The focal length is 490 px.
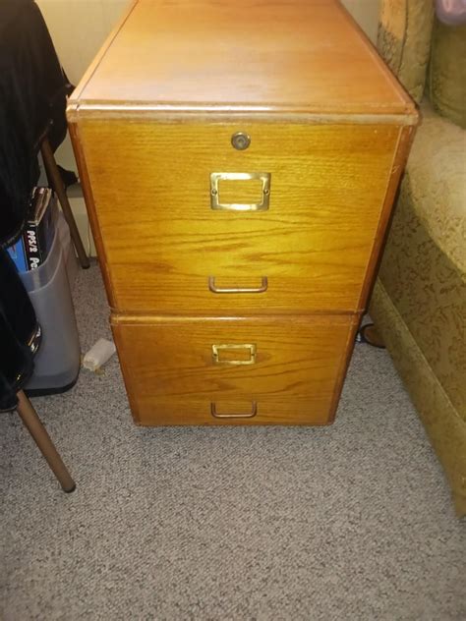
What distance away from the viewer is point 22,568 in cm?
80

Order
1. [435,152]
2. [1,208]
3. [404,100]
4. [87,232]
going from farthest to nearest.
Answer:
[87,232] > [435,152] > [1,208] > [404,100]

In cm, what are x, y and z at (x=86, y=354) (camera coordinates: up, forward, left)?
(-10, 114, 34)

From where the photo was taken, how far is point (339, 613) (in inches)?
30.0

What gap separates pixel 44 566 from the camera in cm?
81

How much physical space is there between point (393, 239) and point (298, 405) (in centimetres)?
39

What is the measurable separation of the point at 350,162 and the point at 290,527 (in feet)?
2.05

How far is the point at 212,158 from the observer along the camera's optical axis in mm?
590

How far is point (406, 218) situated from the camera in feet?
3.01

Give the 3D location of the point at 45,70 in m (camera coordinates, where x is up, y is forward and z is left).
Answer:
(0.48, 0.98, 0.37)

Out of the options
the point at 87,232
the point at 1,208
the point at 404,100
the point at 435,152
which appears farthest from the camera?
the point at 87,232

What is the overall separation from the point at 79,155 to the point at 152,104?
11cm

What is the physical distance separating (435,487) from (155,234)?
70 cm

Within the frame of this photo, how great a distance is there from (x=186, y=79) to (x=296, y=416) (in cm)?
62

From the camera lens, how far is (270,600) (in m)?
0.77

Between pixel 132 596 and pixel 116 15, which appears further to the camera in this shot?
pixel 116 15

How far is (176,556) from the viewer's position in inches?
32.4

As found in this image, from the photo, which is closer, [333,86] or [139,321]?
[333,86]

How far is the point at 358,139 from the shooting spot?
0.58 m

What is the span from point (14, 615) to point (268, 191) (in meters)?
0.74

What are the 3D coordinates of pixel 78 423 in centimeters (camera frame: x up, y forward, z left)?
(-24, 101, 32)

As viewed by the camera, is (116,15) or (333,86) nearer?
(333,86)

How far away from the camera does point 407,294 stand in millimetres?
955
